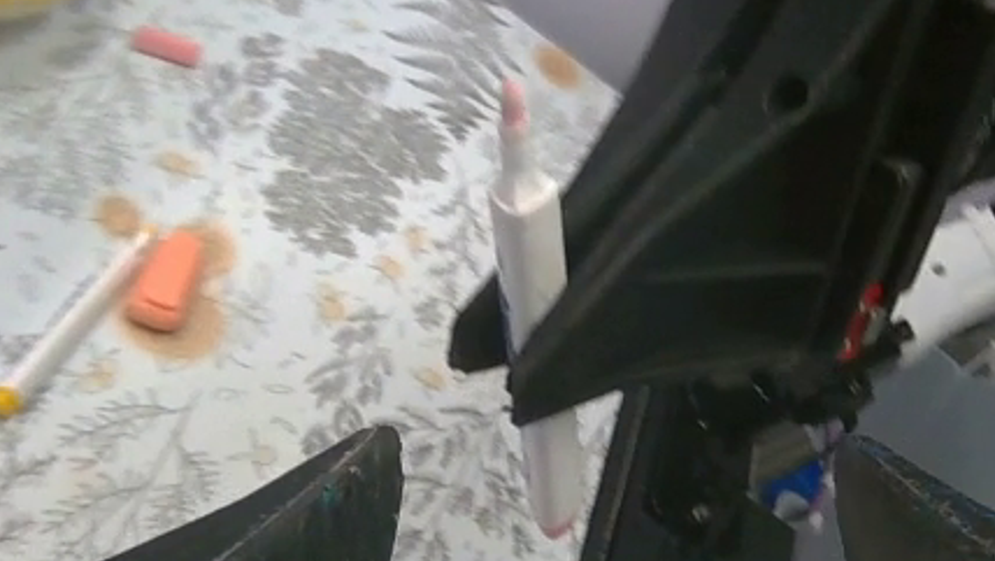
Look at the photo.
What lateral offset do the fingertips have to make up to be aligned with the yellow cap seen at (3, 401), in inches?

left 9.4

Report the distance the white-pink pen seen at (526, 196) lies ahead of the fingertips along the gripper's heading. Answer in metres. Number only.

0.038

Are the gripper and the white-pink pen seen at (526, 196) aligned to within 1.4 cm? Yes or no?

no

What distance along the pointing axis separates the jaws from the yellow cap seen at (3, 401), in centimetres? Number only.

12.2

